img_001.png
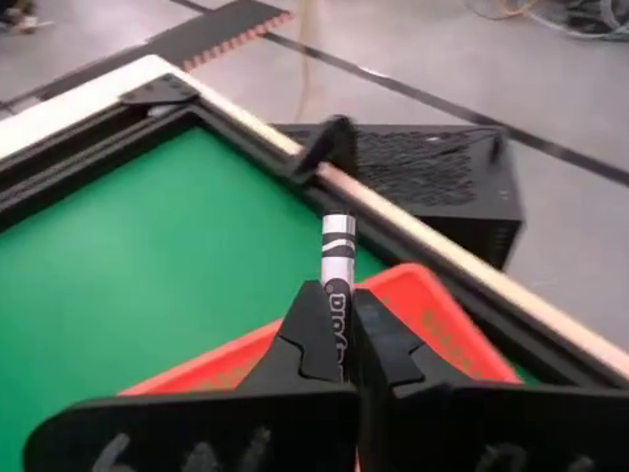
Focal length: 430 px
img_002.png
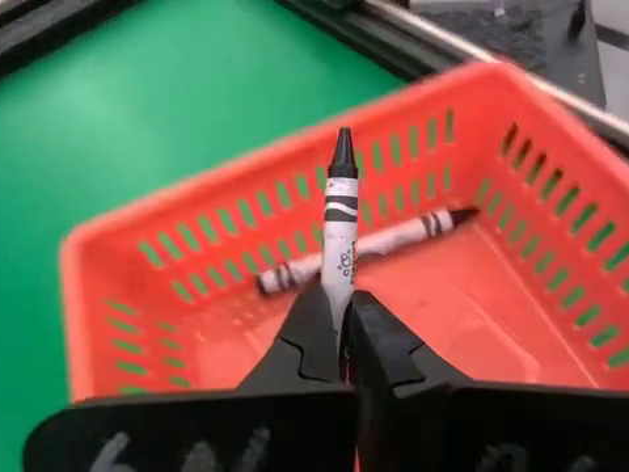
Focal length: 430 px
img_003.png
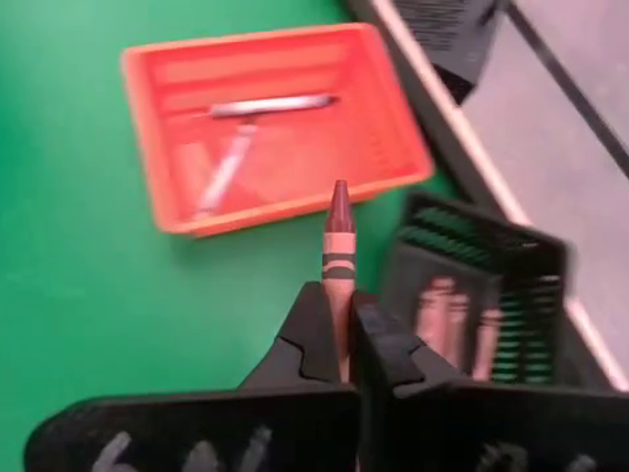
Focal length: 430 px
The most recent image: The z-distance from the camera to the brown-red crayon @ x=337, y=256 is 10.7 cm.
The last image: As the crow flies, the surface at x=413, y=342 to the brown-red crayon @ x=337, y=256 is 3.6 cm.
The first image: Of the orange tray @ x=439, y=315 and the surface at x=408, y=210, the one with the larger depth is the surface at x=408, y=210.
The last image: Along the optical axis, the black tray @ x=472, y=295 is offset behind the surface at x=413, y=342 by 21.9 cm.
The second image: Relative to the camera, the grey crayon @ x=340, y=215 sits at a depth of 10.7 cm.
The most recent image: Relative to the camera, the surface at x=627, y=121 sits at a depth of 159.7 cm.
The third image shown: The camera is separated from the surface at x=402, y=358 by 7.0 cm.
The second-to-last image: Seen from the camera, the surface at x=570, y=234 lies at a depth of 14.3 cm.
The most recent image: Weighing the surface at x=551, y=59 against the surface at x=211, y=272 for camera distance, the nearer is the surface at x=211, y=272.
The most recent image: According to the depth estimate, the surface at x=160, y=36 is 31.4 cm from the camera.
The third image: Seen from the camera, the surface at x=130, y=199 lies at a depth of 27.3 cm.
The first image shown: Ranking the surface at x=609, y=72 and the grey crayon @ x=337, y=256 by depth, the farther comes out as the surface at x=609, y=72.
